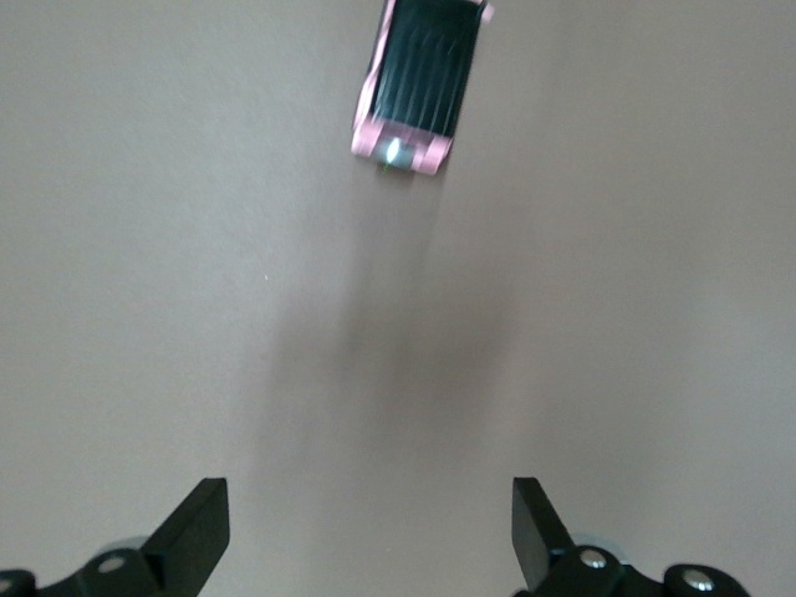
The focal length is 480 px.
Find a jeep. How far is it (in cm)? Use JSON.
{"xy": [419, 81], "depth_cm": 26.4}
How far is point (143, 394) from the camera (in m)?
0.274
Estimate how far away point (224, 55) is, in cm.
25.8
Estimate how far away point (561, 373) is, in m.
0.310
